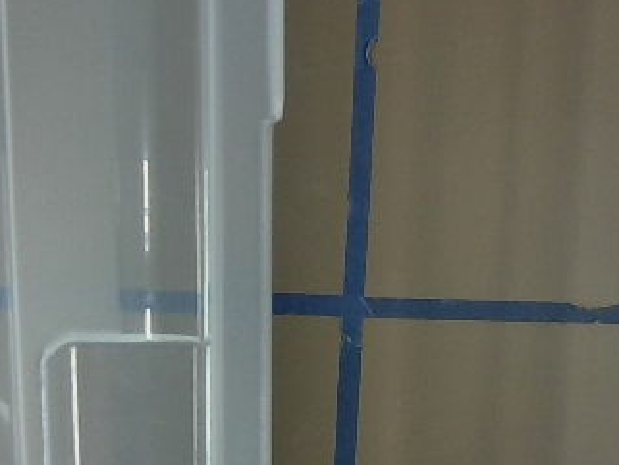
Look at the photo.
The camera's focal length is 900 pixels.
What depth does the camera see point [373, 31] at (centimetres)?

39.3

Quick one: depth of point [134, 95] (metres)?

0.393

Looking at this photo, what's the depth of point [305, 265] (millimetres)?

410

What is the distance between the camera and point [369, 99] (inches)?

15.7

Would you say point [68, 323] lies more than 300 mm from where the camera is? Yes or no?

yes

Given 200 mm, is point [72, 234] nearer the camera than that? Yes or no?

no

